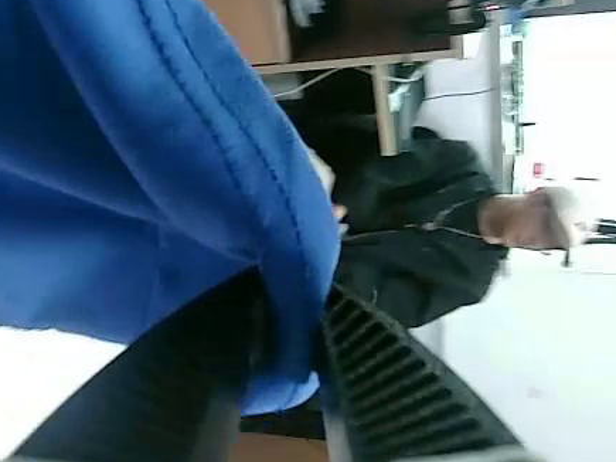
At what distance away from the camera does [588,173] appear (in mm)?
2697

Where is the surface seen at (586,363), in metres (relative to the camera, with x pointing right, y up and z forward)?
(1.223, -0.579, 2.818)

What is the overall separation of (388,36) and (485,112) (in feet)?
3.06

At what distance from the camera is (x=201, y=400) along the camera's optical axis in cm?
9.6

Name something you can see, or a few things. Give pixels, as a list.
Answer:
- blue shirt (54, 109)

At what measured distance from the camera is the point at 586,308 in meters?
2.76

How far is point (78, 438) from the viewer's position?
0.09 m

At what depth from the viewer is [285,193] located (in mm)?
121

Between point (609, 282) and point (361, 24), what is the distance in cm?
197.3

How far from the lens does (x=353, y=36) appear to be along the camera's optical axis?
50.06 inches

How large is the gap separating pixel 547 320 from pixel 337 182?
1.57 m

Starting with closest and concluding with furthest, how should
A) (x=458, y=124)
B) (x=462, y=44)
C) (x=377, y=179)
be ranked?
1. (x=462, y=44)
2. (x=377, y=179)
3. (x=458, y=124)

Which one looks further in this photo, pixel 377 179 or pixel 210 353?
pixel 377 179

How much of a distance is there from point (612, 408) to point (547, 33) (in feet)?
5.41

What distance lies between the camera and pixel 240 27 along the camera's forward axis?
1195mm

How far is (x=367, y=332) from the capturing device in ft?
0.37

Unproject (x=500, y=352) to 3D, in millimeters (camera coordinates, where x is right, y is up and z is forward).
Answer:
(869, -545, 2901)

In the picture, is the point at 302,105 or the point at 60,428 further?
the point at 302,105
